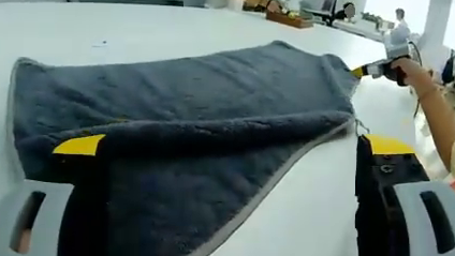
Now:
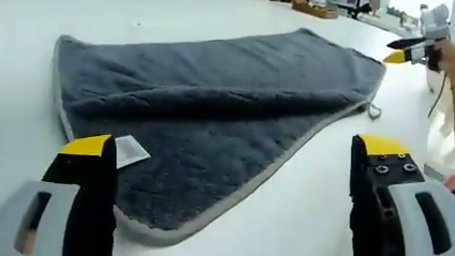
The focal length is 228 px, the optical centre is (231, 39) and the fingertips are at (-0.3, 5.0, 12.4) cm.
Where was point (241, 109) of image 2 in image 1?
[210, 144]
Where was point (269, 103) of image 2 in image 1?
[241, 135]
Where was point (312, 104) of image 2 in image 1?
[290, 131]
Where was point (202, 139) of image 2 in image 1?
[167, 183]
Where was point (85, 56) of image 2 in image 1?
[43, 81]
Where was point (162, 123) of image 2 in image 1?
[122, 163]
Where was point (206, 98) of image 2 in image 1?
[169, 134]
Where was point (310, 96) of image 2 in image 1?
[287, 123]
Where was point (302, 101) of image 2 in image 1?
[278, 129]
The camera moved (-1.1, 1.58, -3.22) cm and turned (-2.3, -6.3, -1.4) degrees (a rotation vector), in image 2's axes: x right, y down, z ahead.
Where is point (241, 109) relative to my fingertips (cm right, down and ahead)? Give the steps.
In image 1: (210, 144)
Lens distortion: too large to triangulate
Estimated depth ≈ 23.5 cm
Right of the camera ≈ 1.1 cm
Down from the camera ≈ 7.6 cm
Offset = (right, down, depth) − fingertips = (1.1, 7.6, 23.5) − (-0.3, 5.0, 12.4) = (1.4, 2.6, 11.1) cm
Is that point where the fingertips would close? no
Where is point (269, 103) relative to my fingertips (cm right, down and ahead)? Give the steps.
In image 1: (241, 135)
Lens distortion: too large to triangulate
Estimated depth ≈ 24.4 cm
Right of the camera ≈ 4.3 cm
Down from the camera ≈ 7.2 cm
Offset = (right, down, depth) − fingertips = (4.3, 7.2, 24.4) − (-0.3, 5.0, 12.4) = (4.6, 2.2, 12.0) cm
Is that point where the fingertips would close? no
